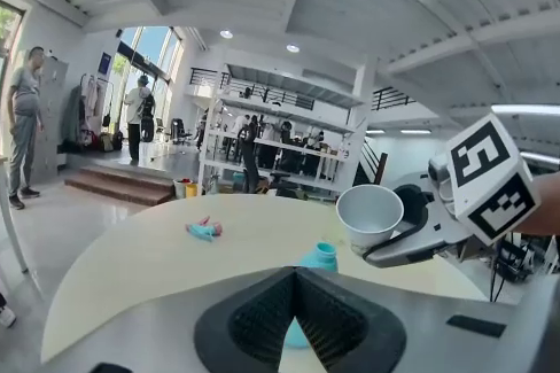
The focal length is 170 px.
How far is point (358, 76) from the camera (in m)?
2.567
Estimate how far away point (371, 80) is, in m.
2.446
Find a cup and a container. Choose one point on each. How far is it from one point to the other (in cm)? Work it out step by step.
Cup: at (370, 215), depth ≈ 21.7 cm
Container: at (320, 257), depth ≈ 17.8 cm
Offset in the image plane ≈ 8.3 cm
Depth offset = 21.7 - 17.8 = 3.9 cm
Total distance = sqrt(offset in the image plane^2 + depth offset^2) = sqrt(8.3^2 + 3.9^2) = 9.2 cm
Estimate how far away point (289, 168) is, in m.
2.947
